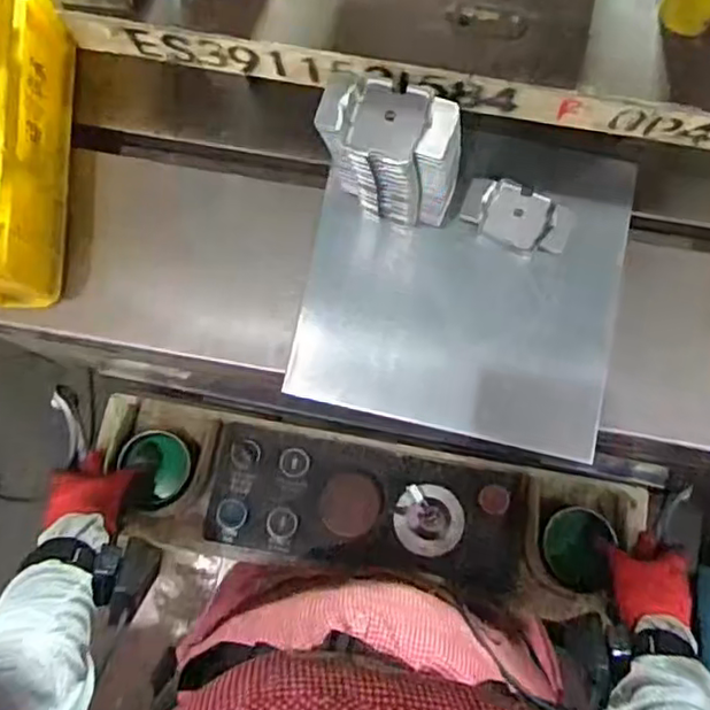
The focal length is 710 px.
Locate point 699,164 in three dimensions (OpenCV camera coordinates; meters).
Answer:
(0.301, -0.166, 0.623)

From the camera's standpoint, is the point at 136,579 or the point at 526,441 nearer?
the point at 136,579

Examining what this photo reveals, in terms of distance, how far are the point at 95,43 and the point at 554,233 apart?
1.305ft

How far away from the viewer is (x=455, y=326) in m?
0.60

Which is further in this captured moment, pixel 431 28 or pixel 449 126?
pixel 431 28

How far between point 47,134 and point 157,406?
0.28m

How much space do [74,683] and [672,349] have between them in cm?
52.7

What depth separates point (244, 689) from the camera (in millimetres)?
304

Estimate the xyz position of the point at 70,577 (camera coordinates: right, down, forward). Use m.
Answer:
(-0.209, 0.163, 0.524)

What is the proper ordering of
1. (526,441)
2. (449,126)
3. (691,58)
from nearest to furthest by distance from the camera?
(449,126)
(691,58)
(526,441)

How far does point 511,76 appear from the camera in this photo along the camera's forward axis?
52.1 cm

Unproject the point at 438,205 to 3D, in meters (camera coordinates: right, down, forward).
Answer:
(0.065, -0.118, 0.561)

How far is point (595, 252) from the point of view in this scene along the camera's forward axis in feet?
2.00

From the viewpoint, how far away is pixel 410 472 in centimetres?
72.2

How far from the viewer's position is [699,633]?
4.708 feet

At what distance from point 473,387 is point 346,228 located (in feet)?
0.58

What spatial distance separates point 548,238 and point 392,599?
1.057 ft

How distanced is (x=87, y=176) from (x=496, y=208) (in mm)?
364

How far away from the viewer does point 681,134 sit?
0.54 m

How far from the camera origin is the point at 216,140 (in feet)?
2.16

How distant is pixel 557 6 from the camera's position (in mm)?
510

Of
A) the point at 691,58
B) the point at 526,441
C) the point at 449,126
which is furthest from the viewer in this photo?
the point at 526,441
